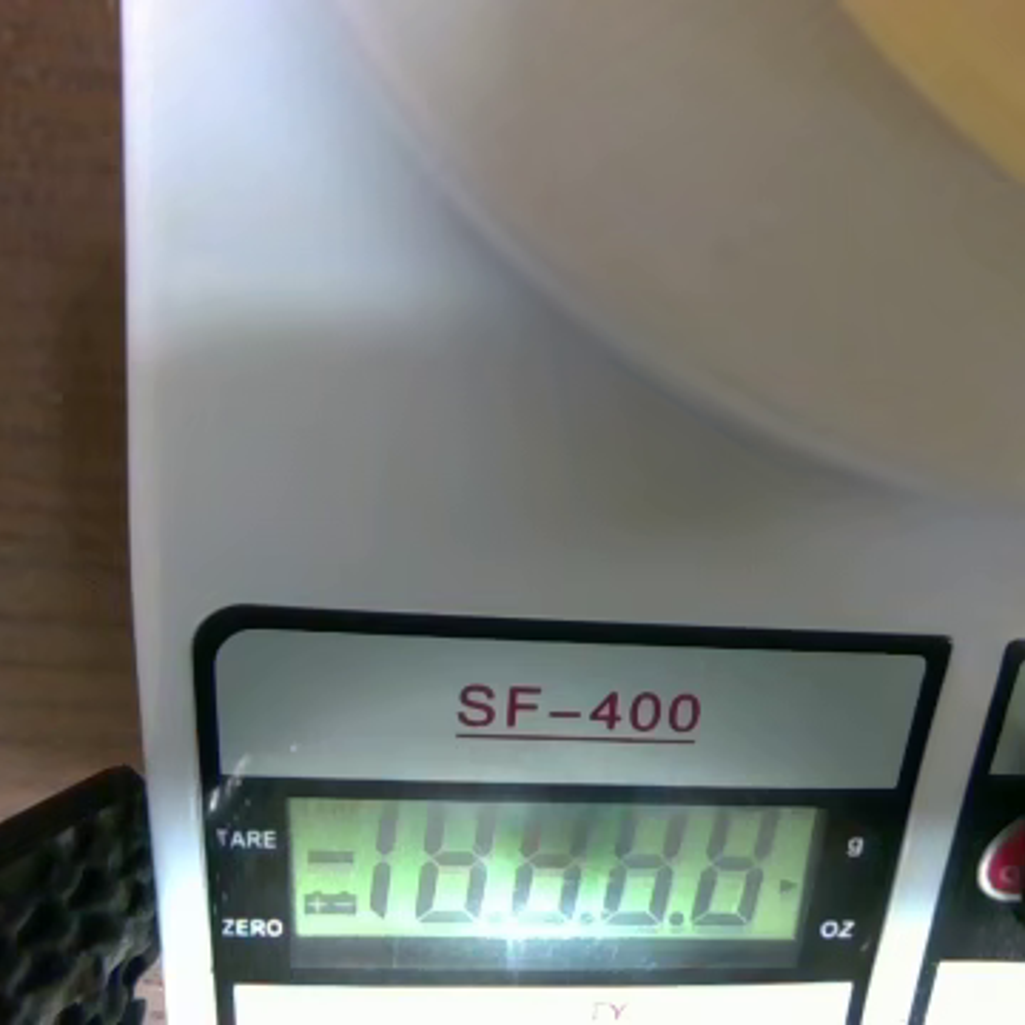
If the red button near (1012,849) had been mistakenly moved to exactly where the display near (417,869) is, which way would it need to go back in the image, left or right?
(a) right (b) left
a
Is the display near (417,869) the wrong answer to 'which is more to the left in this image, the display near (417,869) or the red button near (1012,849)?'
(a) yes (b) no
b
